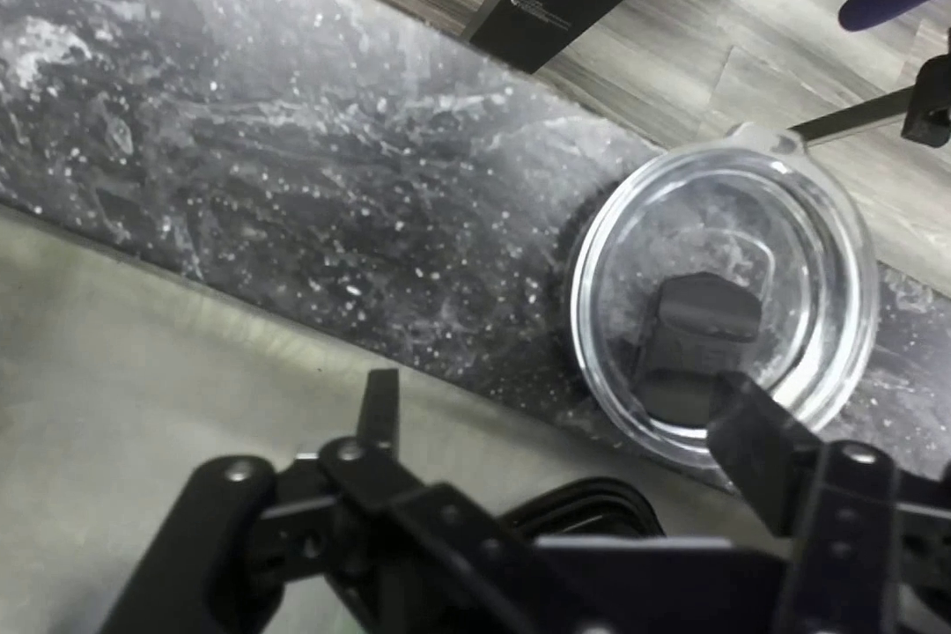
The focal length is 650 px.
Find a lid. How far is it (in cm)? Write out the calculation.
Location: (733, 210)
Opposite edges: (575, 355), (870, 242)
Apparent size = sqrt((870 - 575)**2 + (355 - 242)**2) = 316 px
Real size ~ 9.5 cm
Distance from the camera = focal length * real size / apparent size = 650 * 9.5 / 316 = 19.5 cm
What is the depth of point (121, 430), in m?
0.289
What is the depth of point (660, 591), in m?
0.087
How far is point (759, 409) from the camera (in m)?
0.140
